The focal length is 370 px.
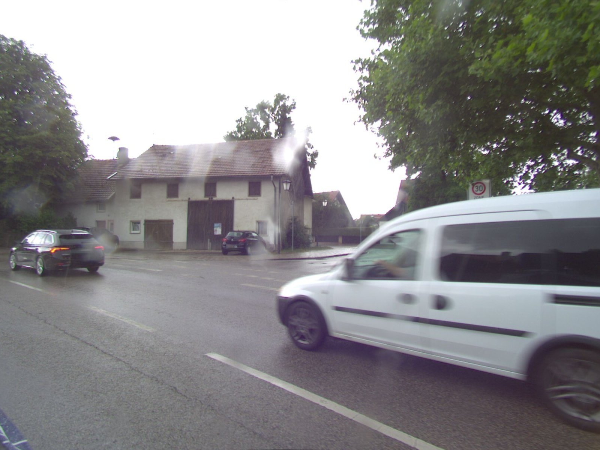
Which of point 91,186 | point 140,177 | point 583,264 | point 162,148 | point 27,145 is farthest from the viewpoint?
point 162,148

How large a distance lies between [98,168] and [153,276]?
26.8m

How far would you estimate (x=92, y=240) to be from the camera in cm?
1098

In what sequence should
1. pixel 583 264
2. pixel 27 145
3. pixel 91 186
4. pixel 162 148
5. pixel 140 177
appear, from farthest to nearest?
pixel 162 148 > pixel 91 186 > pixel 140 177 > pixel 27 145 > pixel 583 264

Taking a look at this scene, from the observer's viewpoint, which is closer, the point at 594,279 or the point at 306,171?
the point at 594,279

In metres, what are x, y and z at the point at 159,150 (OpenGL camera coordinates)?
(-12.69, 6.51, -33.12)

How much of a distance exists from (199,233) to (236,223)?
2.92 metres

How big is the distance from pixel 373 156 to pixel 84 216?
81.0ft

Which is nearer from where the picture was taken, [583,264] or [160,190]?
[583,264]

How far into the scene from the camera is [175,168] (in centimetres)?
2860

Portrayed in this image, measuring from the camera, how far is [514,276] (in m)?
3.13

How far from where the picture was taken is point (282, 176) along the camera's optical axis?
25.2 m

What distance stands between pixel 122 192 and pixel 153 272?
1850 cm

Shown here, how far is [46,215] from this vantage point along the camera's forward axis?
2481 centimetres

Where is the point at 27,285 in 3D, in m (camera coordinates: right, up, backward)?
(-7.59, -1.62, -10.12)

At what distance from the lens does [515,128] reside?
963cm

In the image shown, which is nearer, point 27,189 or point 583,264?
point 583,264

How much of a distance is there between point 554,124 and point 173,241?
79.6ft

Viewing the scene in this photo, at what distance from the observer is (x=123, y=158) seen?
33452mm

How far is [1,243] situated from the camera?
25137 mm

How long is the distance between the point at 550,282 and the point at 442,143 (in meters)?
9.93

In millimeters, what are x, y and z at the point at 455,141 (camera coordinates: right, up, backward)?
(4431, 2311, -10863)

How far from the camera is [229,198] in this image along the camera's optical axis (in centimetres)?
2688
